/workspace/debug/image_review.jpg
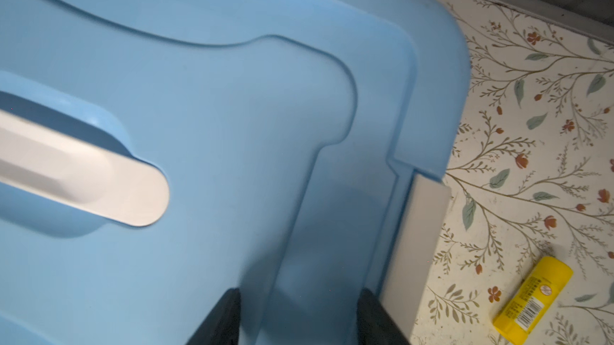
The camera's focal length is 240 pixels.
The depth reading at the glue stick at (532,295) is twenty-six centimetres.
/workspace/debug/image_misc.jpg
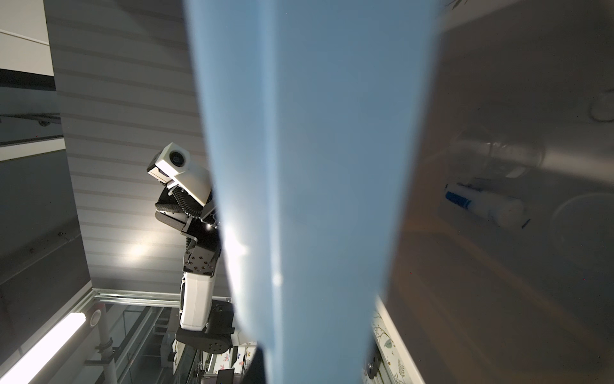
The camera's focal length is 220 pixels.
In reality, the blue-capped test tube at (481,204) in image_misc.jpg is three centimetres wide.
